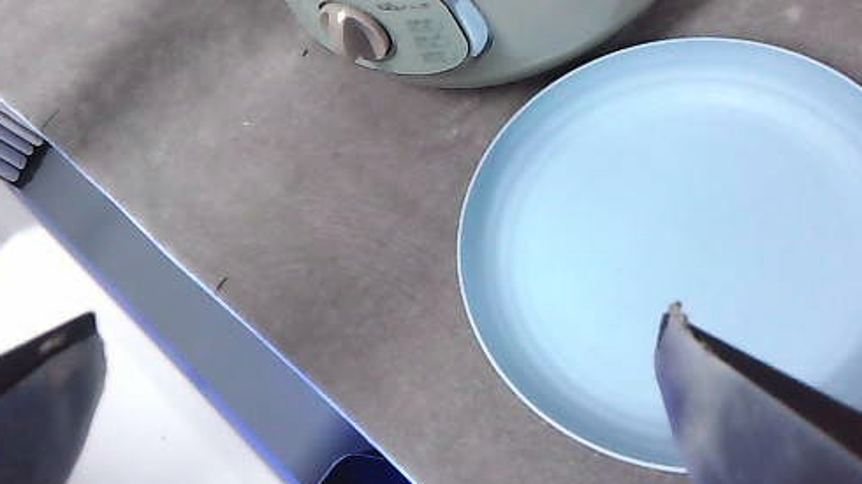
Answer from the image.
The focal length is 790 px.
The side-to-side move that centers the gripper on the plate seen at [695, 245] is 14.3 cm to the right.
To be level with the plate seen at [695, 245], the gripper must still advance 21.3 cm.
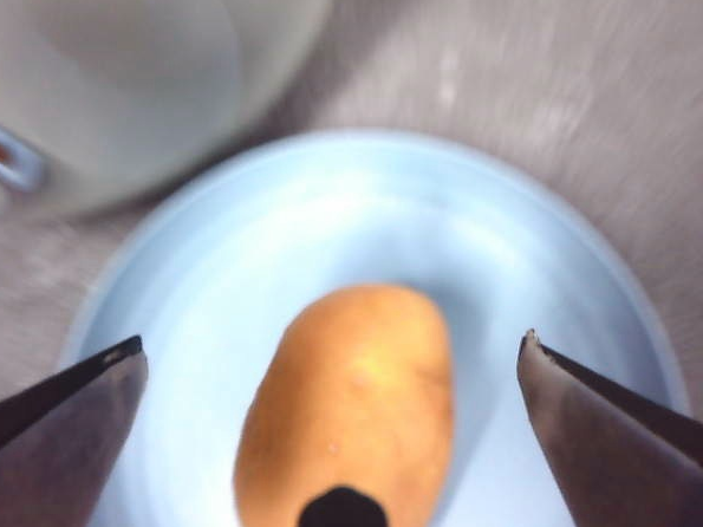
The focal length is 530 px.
The side-to-side move that centers the gripper on the potato seen at [355, 409] is 0.5 cm to the right.
To be level with the plate seen at [184, 308], the gripper must still advance 6.9 cm.
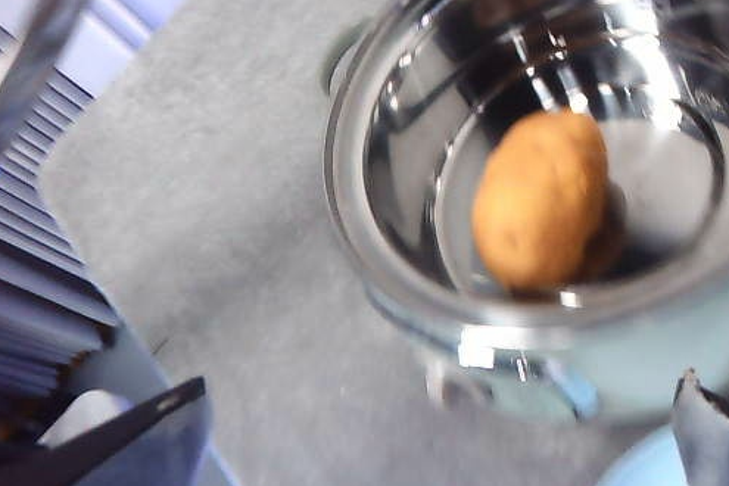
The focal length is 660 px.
The side-to-side move that centers the gripper on the potato seen at [541, 201] is 4.6 cm to the right.
To be level with the potato seen at [541, 201], the gripper must still advance 18.7 cm.
